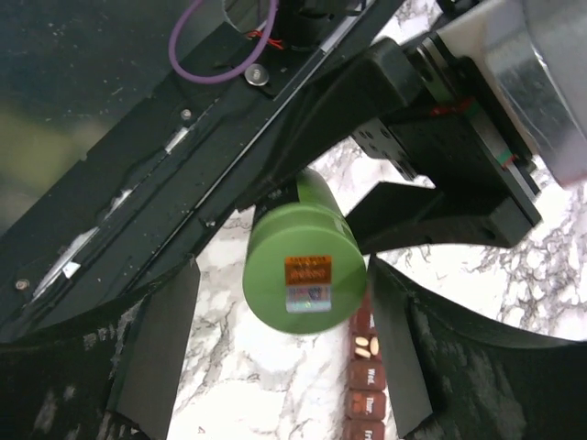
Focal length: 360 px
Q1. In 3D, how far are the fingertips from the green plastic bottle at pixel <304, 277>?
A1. 0.5 in

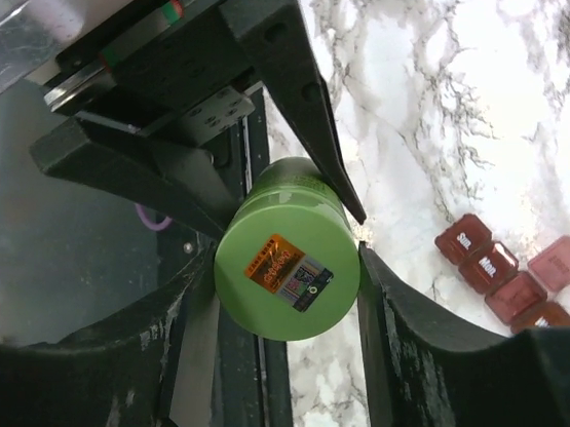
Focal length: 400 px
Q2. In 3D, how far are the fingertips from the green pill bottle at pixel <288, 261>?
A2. 0.6 in

